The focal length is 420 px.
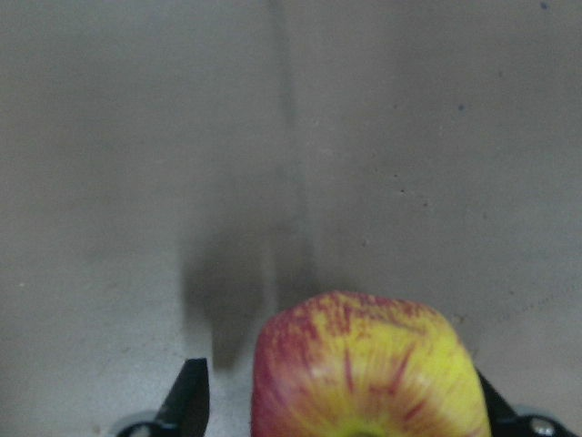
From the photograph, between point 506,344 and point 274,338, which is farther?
point 506,344

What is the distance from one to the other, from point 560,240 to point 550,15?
8.2 cm

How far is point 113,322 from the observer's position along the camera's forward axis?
152 mm

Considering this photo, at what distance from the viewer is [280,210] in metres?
0.151

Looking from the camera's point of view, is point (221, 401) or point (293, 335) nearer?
point (293, 335)

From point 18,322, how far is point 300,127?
124 millimetres

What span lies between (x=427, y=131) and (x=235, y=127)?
69mm

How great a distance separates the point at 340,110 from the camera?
15.1 cm

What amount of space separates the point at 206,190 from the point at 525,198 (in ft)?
0.378

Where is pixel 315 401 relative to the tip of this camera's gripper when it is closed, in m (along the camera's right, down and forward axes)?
(-0.007, -0.019, -0.068)

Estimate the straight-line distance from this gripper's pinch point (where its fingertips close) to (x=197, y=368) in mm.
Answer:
49

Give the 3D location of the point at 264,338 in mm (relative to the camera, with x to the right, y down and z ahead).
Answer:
(-8, 32, 109)

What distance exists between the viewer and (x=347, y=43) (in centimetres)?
15.0

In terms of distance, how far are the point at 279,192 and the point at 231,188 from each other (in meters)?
0.017

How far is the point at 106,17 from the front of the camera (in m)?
0.149

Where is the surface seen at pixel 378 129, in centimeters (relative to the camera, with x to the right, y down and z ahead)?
(3.0, -3.1, 15.1)

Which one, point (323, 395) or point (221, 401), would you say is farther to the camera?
point (221, 401)

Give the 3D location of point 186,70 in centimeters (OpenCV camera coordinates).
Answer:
(-3.9, -5.2, 15.0)

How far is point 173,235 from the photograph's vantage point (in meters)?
0.151

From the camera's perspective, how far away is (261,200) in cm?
15.1

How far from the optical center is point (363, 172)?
151 millimetres

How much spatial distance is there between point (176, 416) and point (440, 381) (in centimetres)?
6.9

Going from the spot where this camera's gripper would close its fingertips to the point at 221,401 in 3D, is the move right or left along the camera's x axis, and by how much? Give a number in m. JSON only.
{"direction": "left", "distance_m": 0.038}

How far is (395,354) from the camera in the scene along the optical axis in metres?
0.093
